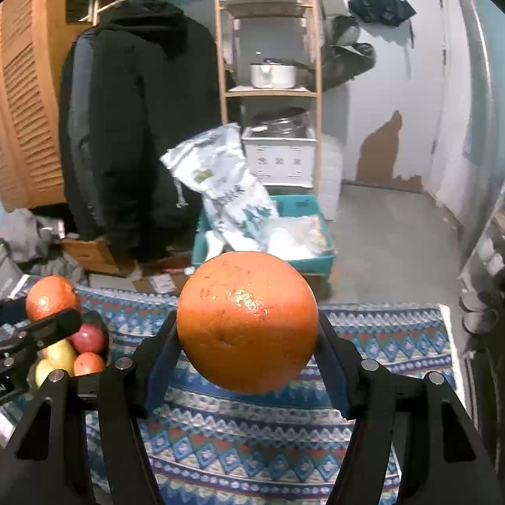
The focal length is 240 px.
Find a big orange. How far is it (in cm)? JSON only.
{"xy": [247, 321], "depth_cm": 8.1}
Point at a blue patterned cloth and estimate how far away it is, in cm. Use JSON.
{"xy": [222, 451], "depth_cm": 27.4}
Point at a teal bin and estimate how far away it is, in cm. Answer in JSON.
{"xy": [295, 205], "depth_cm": 74.9}
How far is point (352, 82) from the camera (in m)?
1.07
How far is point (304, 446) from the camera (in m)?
0.27
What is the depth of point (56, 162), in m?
0.63
